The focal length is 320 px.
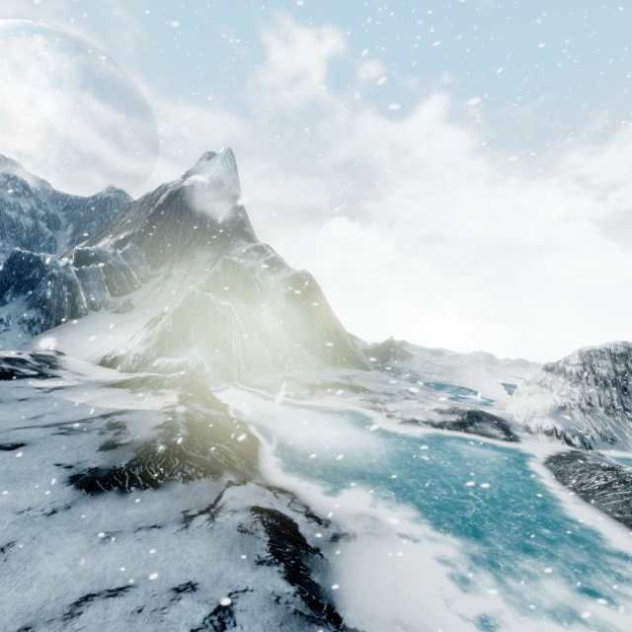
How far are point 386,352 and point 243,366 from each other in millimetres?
27279

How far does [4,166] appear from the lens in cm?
7362

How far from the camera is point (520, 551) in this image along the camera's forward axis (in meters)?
6.68

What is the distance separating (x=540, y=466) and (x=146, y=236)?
44496mm

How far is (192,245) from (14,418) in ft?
117

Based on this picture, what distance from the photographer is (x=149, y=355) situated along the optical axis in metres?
19.3

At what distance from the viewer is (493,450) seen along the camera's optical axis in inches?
508

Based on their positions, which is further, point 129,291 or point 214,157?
point 214,157

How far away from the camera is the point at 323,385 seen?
20422 millimetres

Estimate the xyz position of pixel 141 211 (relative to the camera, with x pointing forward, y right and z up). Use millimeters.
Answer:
(43531, -24010, 14352)

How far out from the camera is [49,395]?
1197 centimetres

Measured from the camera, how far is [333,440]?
12320mm

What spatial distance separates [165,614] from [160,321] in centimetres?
2078

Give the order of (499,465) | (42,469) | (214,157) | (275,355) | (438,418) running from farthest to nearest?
1. (214,157)
2. (275,355)
3. (438,418)
4. (499,465)
5. (42,469)

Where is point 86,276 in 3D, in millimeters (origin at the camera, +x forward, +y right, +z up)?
(29125, -21161, 3686)

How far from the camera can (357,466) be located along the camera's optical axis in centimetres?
1012

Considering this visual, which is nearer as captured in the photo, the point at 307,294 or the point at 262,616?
the point at 262,616

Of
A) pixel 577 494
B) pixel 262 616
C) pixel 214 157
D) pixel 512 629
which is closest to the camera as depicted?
pixel 262 616

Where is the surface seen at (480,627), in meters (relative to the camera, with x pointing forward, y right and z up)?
(4.67, 2.43, -4.61)

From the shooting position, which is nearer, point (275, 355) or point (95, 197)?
point (275, 355)

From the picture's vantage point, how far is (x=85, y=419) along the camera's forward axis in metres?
9.65

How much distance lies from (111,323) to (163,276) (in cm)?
1226

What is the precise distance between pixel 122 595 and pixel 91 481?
130 inches
